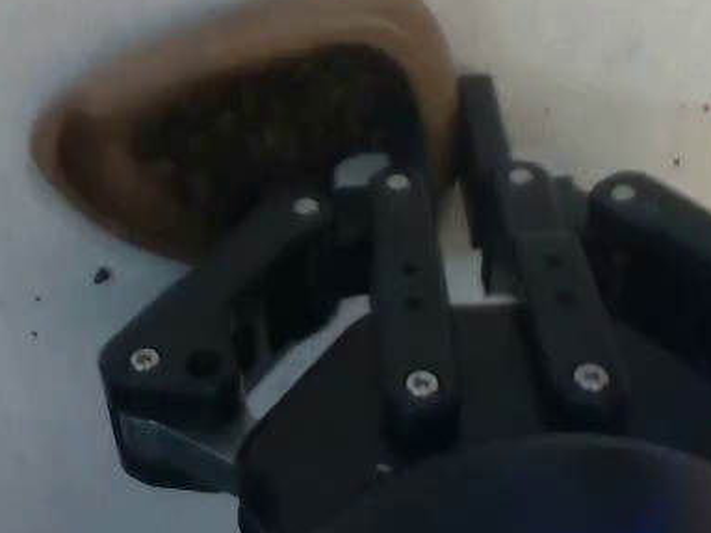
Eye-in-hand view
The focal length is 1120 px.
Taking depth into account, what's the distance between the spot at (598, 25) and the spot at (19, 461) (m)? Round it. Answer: 0.21 m
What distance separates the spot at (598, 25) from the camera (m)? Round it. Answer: 0.25 m
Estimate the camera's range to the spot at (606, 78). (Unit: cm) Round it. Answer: 26 cm
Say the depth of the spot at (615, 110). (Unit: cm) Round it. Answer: 26 cm
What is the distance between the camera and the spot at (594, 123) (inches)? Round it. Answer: 10 in
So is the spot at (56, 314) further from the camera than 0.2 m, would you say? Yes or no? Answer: yes
